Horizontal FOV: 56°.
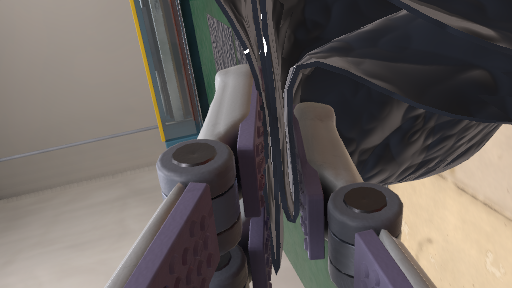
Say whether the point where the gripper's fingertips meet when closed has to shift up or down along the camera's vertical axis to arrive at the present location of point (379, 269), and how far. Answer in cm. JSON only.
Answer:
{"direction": "down", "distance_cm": 1.7}

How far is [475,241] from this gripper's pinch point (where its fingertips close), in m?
0.477

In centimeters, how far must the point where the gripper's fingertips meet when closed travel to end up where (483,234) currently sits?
46.0

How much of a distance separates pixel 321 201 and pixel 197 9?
2.249m

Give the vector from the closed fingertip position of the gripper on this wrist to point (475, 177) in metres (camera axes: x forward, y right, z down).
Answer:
(0.376, 0.225, 0.031)

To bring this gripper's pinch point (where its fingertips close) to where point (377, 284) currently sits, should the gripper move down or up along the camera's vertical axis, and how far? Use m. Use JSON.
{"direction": "down", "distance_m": 0.020}

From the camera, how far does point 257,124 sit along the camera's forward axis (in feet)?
0.354

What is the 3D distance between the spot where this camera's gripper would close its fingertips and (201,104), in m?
2.650

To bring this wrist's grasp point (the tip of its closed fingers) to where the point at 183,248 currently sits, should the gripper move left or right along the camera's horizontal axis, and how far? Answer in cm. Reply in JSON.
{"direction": "left", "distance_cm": 1.8}

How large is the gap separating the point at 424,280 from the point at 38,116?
4084 millimetres

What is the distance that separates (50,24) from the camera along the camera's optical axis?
3585mm

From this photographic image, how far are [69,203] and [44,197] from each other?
0.322 meters

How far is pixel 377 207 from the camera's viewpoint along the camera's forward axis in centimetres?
9.3

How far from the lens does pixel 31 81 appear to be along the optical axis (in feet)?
12.061

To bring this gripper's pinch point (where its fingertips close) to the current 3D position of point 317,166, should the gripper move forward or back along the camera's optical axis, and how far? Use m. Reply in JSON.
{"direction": "back", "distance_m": 0.023}

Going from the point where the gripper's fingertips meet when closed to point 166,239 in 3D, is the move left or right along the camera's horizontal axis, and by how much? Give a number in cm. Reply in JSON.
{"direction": "left", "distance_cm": 2.0}

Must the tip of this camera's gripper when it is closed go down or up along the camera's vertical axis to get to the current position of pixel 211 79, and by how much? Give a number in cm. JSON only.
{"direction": "up", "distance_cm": 31.5}

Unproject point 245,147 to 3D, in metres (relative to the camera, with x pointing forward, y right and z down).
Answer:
(0.095, -0.002, 0.001)

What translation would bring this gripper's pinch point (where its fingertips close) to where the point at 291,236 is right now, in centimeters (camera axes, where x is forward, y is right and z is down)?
(121.2, 9.3, 25.4)

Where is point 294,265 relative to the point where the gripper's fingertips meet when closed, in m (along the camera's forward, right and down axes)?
(1.260, 0.105, 0.348)
